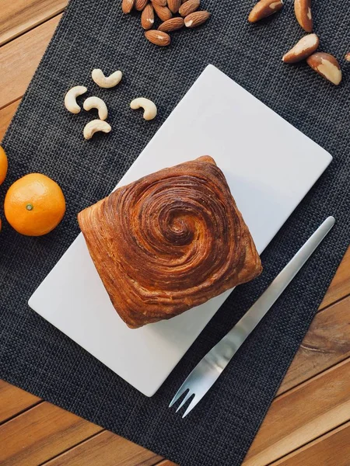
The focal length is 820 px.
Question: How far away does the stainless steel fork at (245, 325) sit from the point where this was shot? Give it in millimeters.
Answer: The stainless steel fork at (245, 325) sits about 706 millimeters away.

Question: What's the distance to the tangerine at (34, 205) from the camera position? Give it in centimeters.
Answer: 66.3 centimeters, roughly.

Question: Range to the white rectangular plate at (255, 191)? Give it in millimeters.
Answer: Depth: 699 millimeters.

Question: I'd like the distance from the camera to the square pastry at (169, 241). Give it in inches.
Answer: The depth is 24.5 inches.

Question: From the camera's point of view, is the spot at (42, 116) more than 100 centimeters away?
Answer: no

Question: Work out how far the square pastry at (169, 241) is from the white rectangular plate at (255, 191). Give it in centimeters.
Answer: About 11.4 centimeters, straight-line.

